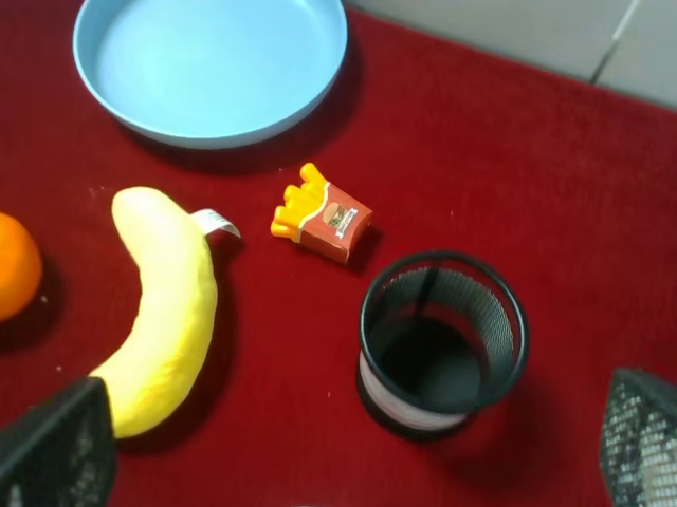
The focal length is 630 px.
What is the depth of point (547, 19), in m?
0.515
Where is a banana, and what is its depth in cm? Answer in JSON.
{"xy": [151, 372], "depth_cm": 36.9}
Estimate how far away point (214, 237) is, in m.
0.442
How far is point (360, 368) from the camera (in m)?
0.387
